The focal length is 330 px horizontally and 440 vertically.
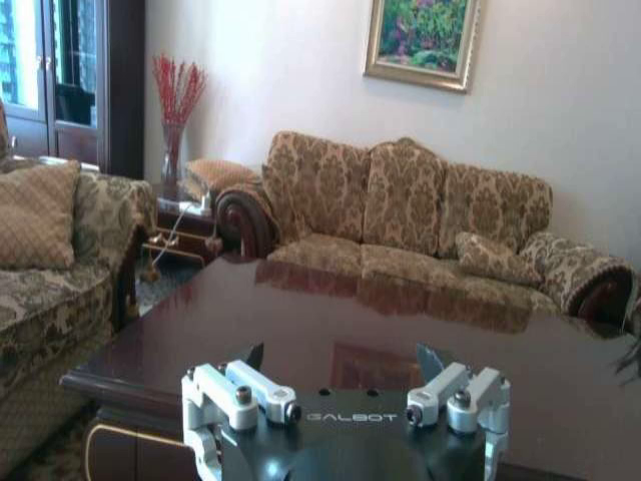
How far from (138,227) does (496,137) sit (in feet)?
8.035

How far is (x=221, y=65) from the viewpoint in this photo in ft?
8.549

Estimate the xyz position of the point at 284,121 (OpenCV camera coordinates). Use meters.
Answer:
(-0.321, -0.728, 2.615)

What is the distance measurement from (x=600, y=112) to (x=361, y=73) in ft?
5.887

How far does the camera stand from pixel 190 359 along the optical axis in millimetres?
712

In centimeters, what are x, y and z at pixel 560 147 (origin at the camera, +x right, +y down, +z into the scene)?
(179.2, -54.0, 245.9)

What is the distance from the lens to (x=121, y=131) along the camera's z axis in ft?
8.052

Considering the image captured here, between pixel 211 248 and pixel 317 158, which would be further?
pixel 317 158

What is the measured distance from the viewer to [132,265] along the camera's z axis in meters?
1.353

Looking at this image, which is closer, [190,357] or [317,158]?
[190,357]

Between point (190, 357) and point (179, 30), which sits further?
point (179, 30)

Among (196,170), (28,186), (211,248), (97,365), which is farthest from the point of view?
(196,170)

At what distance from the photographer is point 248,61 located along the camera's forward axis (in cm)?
258.4

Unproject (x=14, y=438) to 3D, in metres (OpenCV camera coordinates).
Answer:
(-0.909, 0.431, 0.950)

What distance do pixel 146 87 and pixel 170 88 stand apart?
1.253 feet

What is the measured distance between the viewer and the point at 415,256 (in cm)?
209.7

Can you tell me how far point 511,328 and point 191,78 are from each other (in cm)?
254.0

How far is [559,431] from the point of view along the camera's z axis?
2.232ft

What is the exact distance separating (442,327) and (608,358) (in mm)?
541

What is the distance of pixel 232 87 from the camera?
261.8 centimetres

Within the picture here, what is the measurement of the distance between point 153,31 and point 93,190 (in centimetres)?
175.8

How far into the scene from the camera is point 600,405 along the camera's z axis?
792mm

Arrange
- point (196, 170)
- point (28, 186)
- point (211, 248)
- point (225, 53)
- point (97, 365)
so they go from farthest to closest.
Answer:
1. point (225, 53)
2. point (196, 170)
3. point (211, 248)
4. point (28, 186)
5. point (97, 365)
